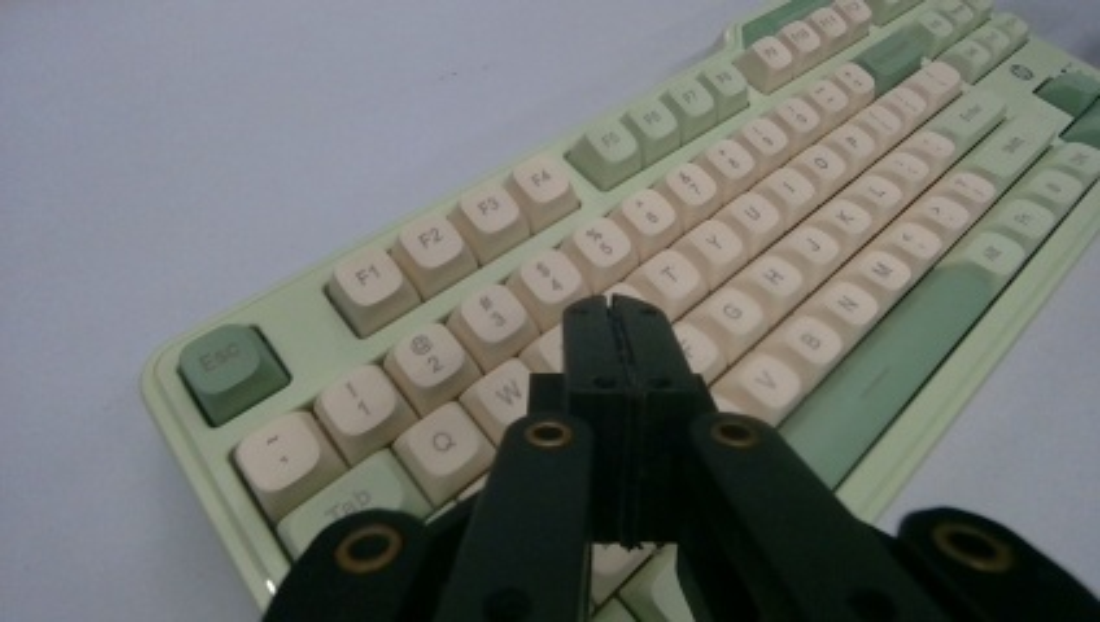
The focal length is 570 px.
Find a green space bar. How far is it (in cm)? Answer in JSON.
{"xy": [854, 405], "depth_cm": 14.0}
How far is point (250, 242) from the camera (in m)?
0.195
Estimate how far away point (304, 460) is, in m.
0.119
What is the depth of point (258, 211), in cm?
20.3
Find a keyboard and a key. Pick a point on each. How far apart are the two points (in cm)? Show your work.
Keyboard: at (834, 195), depth: about 18.9 cm
Key: at (284, 457), depth: about 11.8 cm
Gap across the image: about 16.7 cm
Depth gap = 18.9 - 11.8 = 7.1 cm
Distance = sqrt(gap across the image^2 + depth gap^2) = sqrt(16.7^2 + 7.1^2) = 18.1 cm
